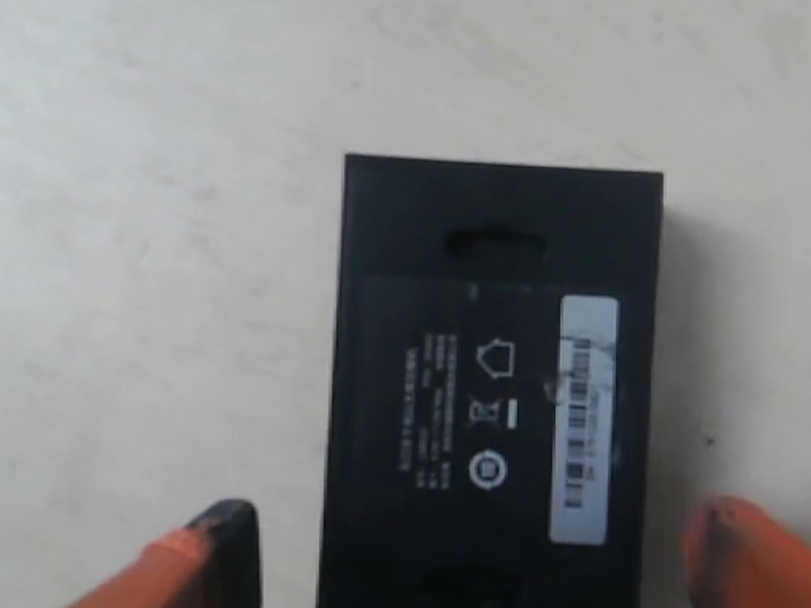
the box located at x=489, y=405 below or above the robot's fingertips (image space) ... above
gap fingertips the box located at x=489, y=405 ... 2 centimetres
